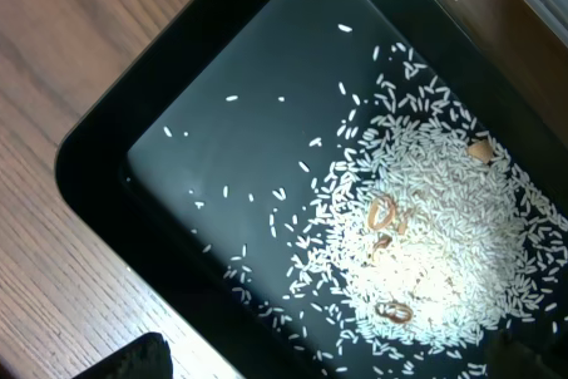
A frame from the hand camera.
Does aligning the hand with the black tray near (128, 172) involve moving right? no
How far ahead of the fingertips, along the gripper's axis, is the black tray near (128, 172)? 5.6 in
